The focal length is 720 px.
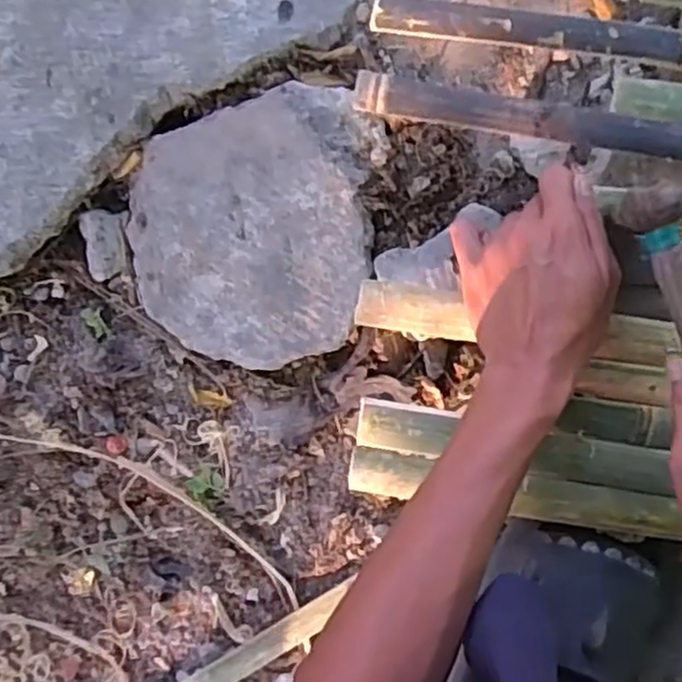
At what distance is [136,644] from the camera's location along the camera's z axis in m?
0.66

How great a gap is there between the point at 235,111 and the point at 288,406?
23.5cm

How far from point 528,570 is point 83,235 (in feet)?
1.43

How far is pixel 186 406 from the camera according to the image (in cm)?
60.1

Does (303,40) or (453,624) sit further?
(303,40)

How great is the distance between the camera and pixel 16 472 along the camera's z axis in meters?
0.62

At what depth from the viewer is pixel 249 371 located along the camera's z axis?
0.58m

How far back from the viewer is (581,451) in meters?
0.51

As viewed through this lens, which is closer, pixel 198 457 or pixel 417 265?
pixel 417 265

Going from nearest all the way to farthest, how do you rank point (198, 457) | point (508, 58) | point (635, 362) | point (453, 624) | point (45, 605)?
point (453, 624) < point (635, 362) < point (508, 58) < point (198, 457) < point (45, 605)

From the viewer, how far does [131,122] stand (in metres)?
0.56

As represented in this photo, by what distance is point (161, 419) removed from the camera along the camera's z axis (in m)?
0.61

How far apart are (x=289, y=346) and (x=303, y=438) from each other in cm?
7.8

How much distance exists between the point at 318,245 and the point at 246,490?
0.696 feet

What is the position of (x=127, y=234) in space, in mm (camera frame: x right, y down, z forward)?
(-171, -85, 577)

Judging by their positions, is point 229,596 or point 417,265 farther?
point 229,596

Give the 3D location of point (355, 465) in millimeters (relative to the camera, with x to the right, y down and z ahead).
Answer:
(11, 92, 536)

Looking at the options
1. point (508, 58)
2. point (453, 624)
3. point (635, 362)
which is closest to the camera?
point (453, 624)

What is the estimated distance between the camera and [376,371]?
56.8 cm

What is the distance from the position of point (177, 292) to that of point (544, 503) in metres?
0.32

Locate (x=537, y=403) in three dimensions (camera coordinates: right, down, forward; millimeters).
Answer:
(119, 38, 438)

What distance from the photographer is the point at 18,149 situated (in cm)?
55.5

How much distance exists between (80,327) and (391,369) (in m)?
0.26
